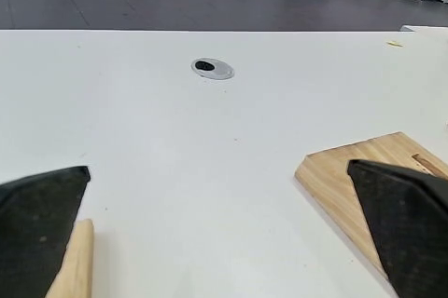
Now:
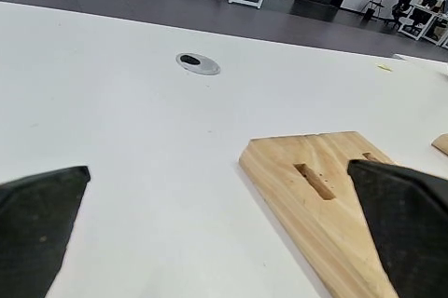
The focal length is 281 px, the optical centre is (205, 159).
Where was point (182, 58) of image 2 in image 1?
[197, 65]
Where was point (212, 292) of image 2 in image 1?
out of view
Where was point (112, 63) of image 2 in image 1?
[135, 82]
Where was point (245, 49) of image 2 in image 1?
[254, 45]
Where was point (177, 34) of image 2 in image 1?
[188, 39]
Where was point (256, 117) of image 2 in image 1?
[276, 119]
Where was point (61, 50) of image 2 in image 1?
[86, 76]
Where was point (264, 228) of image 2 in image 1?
[301, 233]
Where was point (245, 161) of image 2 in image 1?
moved
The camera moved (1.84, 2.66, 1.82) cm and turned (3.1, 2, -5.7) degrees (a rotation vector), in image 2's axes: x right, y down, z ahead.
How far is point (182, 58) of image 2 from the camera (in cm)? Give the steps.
Match in image 1: (197, 65)
Lens distortion: small
Without the rotation = (197, 65) rotated by (-3.1, -2, 5.7) degrees = (196, 81)
Parallax in y = 81 - 58 = 23 px
Pixels from centre = 81 - 159 = -78 px
Depth = (focal length × move down - pixels from centre × move ahead) / parallax = (281 × 2.66 - (-78) × 1.82) / 23 = (747.46 - (-141.96)) / 23 = 889.42 / 23 = 38.7 cm
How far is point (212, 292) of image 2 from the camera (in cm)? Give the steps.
Match in image 1: out of view, so can't triangulate
Estimated depth ≈ 15.3 cm
